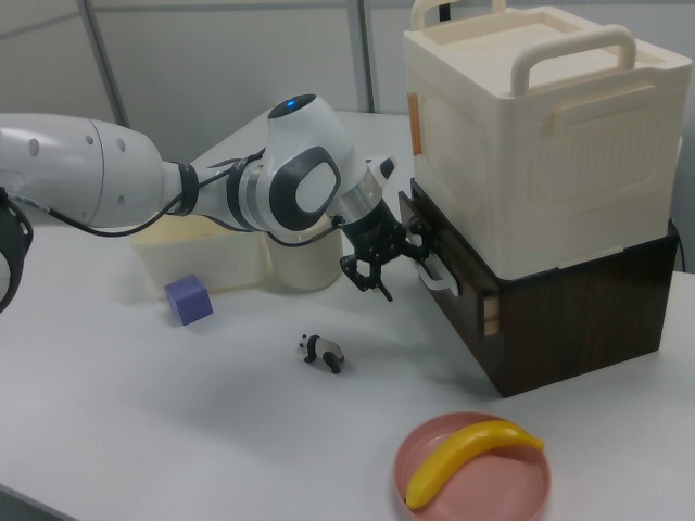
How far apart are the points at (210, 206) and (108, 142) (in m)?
0.239
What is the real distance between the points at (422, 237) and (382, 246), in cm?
6.1
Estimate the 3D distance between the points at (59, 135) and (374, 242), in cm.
45.6
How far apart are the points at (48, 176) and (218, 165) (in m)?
0.309
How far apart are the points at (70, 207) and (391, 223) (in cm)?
45.6
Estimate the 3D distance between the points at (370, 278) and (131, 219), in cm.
43.5
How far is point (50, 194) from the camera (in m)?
0.599
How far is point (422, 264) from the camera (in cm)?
100.2
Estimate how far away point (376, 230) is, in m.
0.925
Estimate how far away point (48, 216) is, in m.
0.613
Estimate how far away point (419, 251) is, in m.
0.999
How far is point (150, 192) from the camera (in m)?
0.661
